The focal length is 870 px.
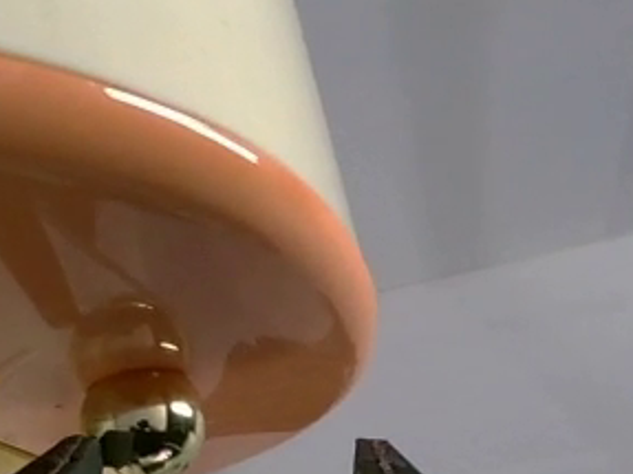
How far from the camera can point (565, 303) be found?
39.79 inches

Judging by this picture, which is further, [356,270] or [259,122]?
[356,270]

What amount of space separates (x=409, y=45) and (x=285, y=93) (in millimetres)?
555

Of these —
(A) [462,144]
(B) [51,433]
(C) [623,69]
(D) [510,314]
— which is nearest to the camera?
(B) [51,433]

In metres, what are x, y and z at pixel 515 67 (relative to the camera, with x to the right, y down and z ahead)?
(0.155, -0.131, 0.720)

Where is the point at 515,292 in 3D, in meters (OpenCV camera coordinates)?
(0.230, 0.066, 1.026)

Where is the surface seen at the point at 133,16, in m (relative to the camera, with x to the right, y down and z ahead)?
(-0.022, -0.026, 0.106)

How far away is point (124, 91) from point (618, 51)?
69.7 centimetres

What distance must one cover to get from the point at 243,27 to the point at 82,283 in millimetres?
43

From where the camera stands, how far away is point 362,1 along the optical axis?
61.9cm

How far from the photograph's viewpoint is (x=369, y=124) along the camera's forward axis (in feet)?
2.439

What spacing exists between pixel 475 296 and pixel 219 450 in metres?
0.854

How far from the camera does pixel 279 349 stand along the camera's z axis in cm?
15.9

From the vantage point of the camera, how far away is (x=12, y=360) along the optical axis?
0.134m

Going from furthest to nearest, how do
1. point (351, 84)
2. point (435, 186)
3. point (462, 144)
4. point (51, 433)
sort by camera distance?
point (435, 186), point (462, 144), point (351, 84), point (51, 433)

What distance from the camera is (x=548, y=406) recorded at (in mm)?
963

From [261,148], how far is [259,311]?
1.37 inches

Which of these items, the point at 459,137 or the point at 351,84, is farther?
the point at 459,137

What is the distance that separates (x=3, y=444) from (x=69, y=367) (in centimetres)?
3.8

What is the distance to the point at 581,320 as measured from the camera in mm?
999

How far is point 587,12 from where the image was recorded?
68.0cm

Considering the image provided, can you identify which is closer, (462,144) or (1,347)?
(1,347)

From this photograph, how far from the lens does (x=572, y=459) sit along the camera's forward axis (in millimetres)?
934
